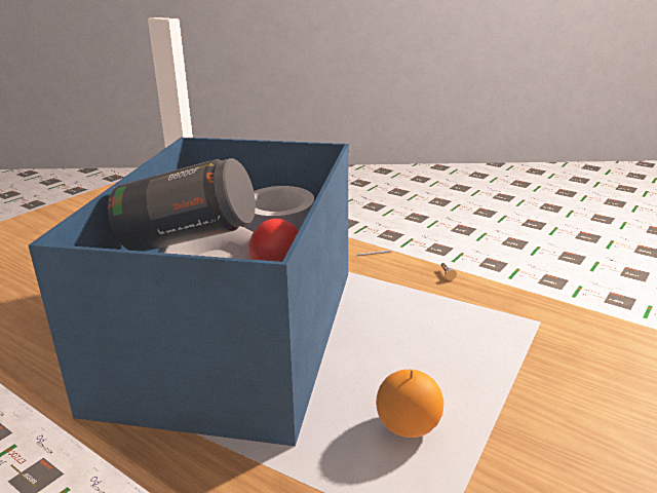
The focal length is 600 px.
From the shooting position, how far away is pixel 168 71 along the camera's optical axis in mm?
2458

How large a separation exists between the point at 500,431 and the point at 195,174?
43.8 centimetres

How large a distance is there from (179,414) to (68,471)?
134.4 cm

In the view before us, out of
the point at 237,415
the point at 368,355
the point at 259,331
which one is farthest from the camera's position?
the point at 368,355

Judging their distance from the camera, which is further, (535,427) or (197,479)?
(535,427)

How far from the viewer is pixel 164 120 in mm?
2589

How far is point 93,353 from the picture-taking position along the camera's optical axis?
2.078 feet

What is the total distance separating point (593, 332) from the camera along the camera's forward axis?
824mm

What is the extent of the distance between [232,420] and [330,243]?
0.254 metres

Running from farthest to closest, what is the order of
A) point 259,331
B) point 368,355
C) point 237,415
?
point 368,355 > point 237,415 > point 259,331

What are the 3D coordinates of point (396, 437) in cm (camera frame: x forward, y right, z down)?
(65.1, 7.4, 20.7)

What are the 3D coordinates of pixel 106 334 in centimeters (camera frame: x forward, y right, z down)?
(61.8, -22.9, 9.1)

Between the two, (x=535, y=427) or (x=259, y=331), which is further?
(x=535, y=427)

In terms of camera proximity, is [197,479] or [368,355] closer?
[197,479]

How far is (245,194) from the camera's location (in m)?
0.691

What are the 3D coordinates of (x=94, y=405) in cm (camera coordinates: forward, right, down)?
(66.8, -26.0, 17.7)

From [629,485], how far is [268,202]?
0.571m

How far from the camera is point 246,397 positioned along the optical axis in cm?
62.2

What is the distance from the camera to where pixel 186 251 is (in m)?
0.740

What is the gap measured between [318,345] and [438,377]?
0.154 meters

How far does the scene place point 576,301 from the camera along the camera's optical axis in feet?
8.404

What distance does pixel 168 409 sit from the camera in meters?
0.650

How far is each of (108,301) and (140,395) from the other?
11.9 cm
